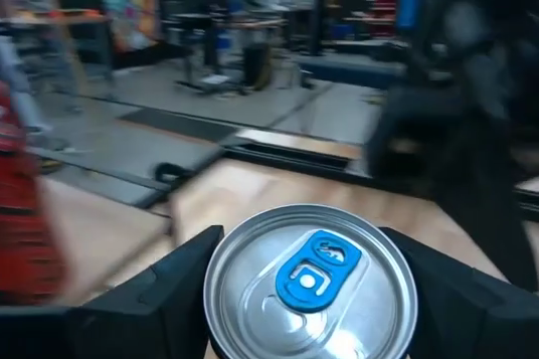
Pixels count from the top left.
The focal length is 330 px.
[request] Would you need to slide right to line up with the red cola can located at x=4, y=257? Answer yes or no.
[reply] no
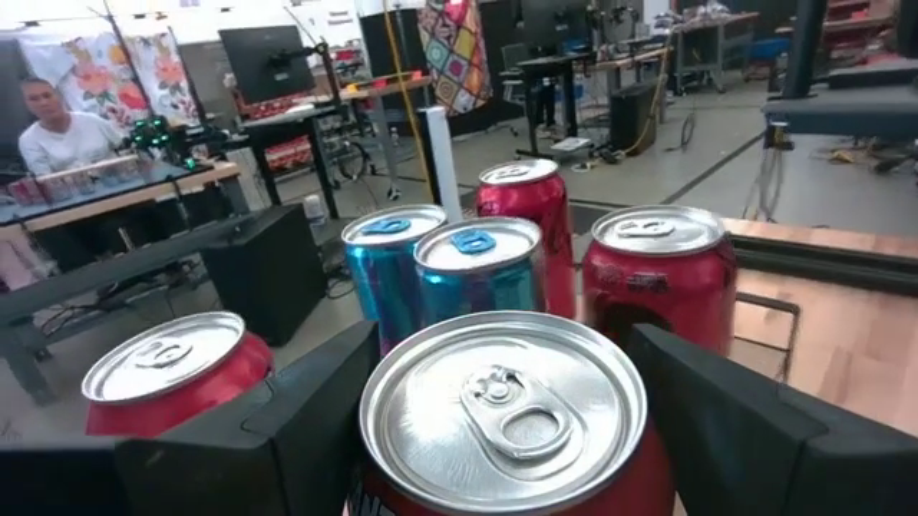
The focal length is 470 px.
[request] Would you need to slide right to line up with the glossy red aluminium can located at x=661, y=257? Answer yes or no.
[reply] yes
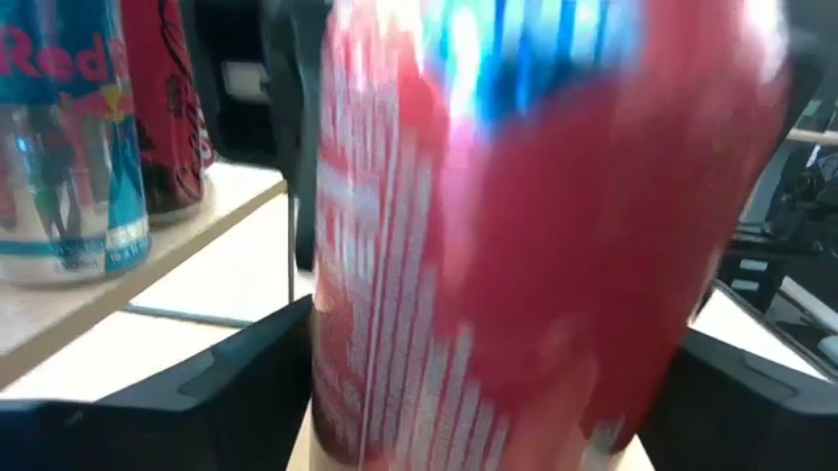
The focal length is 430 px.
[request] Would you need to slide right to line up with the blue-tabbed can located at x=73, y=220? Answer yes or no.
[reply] no
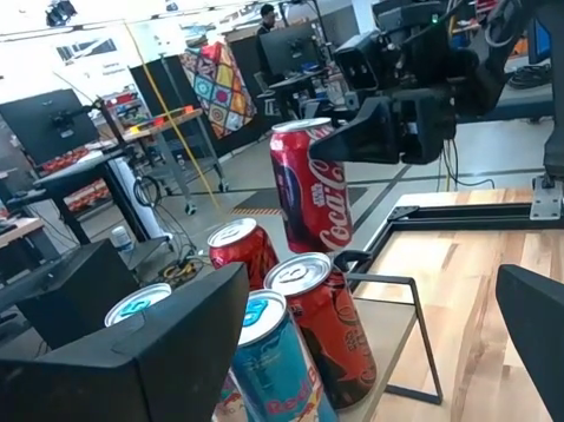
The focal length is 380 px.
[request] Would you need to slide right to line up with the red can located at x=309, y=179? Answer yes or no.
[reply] no
